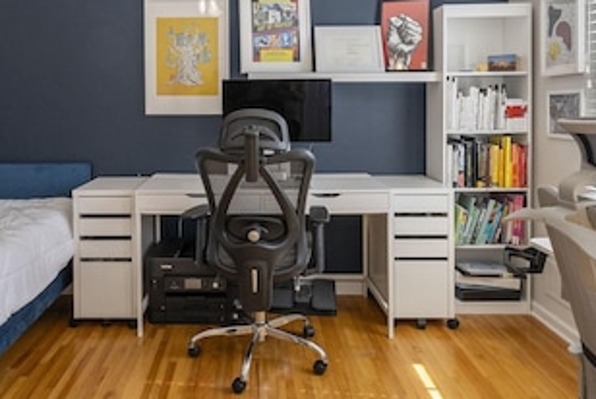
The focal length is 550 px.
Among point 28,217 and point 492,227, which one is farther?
point 492,227

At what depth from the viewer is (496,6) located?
10.6 ft

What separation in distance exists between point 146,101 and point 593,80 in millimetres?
2524

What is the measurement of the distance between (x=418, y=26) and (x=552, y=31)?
0.75 metres

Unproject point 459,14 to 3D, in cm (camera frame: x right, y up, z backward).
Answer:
(94, 111, -327)

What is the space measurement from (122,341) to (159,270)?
0.41m

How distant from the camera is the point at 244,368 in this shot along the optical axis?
2.52m

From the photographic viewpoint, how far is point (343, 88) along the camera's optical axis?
141 inches

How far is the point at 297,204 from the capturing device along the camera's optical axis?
256cm

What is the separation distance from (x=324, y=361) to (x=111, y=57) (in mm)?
2268

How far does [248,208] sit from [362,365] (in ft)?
3.07

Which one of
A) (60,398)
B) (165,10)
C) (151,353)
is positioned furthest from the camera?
(165,10)

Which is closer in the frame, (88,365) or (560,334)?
(88,365)

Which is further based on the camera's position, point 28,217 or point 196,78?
point 196,78

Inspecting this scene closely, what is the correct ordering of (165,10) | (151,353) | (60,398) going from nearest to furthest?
(60,398), (151,353), (165,10)

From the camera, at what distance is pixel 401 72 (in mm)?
3367

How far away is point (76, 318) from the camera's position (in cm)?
307

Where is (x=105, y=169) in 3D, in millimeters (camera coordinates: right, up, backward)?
(-1308, 206, -3555)

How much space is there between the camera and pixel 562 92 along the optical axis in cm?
308

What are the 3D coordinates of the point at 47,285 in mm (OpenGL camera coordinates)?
(-1289, -433, -2739)

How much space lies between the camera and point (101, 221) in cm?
299

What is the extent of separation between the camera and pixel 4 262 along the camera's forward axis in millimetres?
2272

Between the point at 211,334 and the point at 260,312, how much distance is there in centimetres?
26
